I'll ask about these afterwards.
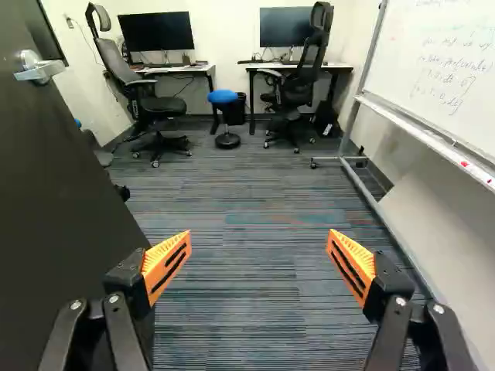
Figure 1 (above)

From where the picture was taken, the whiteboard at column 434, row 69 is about 83 centimetres away.
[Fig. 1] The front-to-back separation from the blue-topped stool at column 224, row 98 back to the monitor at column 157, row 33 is 28 centimetres.
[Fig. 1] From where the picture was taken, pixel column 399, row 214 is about 119 centimetres away.
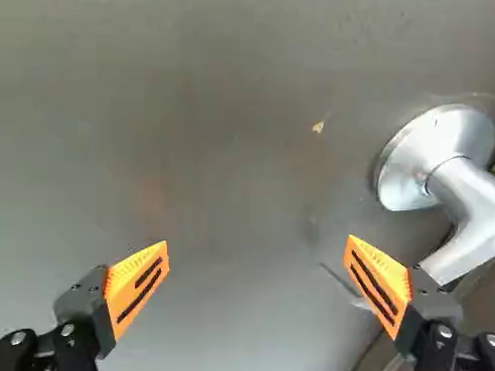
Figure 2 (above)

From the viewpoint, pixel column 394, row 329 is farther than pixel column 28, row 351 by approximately 2 centimetres.
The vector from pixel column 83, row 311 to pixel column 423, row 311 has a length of 16 centimetres.
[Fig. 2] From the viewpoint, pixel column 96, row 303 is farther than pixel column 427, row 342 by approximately 2 centimetres.
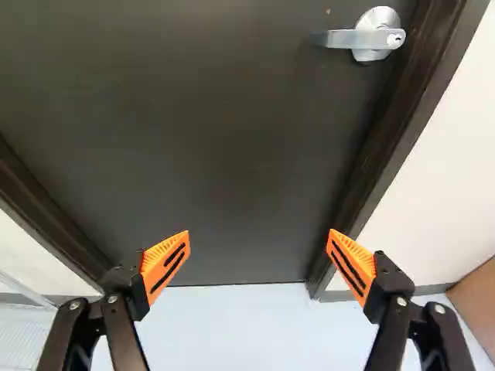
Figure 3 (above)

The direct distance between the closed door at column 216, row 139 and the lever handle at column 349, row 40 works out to 31 centimetres.
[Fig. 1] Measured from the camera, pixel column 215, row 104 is 190 centimetres away.
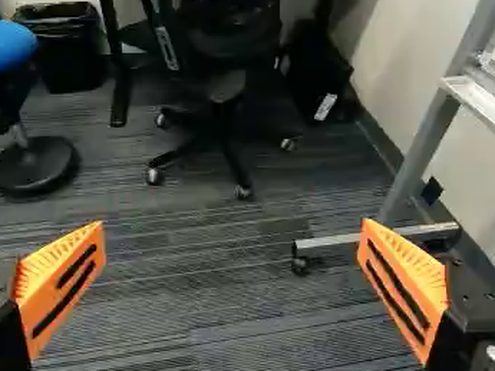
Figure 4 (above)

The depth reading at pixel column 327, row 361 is 94 centimetres.
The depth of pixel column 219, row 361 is 92 centimetres.
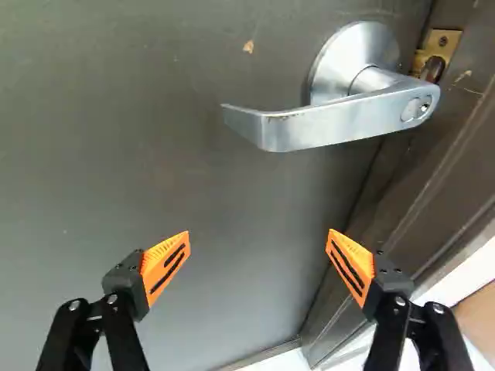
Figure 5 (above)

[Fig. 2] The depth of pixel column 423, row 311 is 11 centimetres.
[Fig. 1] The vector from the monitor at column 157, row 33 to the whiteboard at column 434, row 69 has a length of 265 centimetres.
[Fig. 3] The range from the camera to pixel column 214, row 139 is 45 centimetres.
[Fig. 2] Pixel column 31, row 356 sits 10 centimetres from the camera.
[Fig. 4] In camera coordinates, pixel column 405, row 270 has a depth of 15 centimetres.
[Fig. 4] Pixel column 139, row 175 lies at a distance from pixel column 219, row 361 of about 76 centimetres.
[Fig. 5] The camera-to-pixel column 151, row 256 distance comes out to 13 centimetres.
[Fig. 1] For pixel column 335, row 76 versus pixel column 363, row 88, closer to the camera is pixel column 363, row 88.
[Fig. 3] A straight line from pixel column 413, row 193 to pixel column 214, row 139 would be 54 centimetres long.
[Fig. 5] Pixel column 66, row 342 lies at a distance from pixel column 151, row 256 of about 6 centimetres.
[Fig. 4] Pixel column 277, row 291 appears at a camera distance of 106 centimetres.
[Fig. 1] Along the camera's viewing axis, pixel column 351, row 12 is 209 centimetres out.
